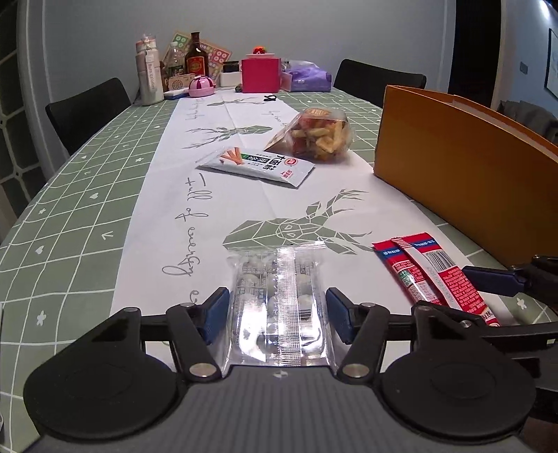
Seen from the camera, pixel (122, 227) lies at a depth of 8.8 inches.
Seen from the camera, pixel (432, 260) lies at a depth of 7.0 inches.
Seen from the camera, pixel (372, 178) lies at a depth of 11.8 inches.
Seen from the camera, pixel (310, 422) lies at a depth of 1.7 inches.
